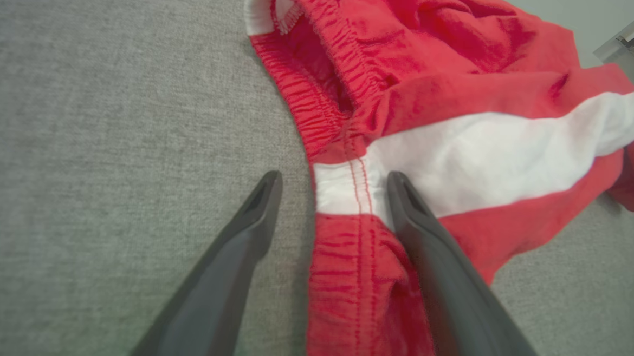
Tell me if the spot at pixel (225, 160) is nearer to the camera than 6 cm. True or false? false
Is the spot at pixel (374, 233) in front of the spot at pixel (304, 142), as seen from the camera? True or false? true
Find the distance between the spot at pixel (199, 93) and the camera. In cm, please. 10.4 cm
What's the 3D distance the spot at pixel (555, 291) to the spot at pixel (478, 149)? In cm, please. 10.4 cm
